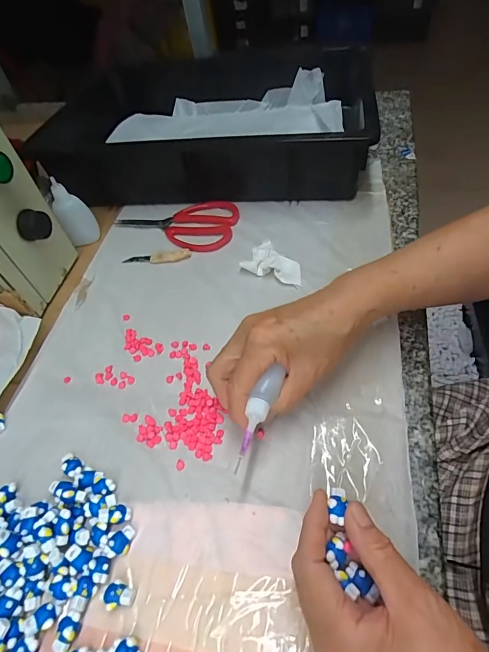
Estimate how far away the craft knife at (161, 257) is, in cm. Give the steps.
Edge pixels: (123, 263), (191, 252)
Physical span parallel to the image plane: about 8.2 cm
Span in the image = sqrt((191 - 123)^2 + (263 - 252)^2) = 69 px
Focal length: about 390 px
Depth = focal length * physical span / span in the image = 390 * 8.2 / 69 = 46.3 cm
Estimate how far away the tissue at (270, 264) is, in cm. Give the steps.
Edge pixels: (241, 261), (300, 286)
Physical span parallel to the image plane: about 7.1 cm
Span in the image = sqrt((300 - 241)^2 + (286 - 261)^2) = 64 px
Depth = focal length * physical span / span in the image = 390 * 7.1 / 64 = 43.3 cm
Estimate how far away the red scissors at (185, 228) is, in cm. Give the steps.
Edge pixels: (117, 225), (235, 205)
Physical span parallel to the image plane: about 15.6 cm
Span in the image = sqrt((235 - 117)^2 + (225 - 205)^2) = 120 px
Depth = focal length * physical span / span in the image = 390 * 15.6 / 120 = 50.7 cm
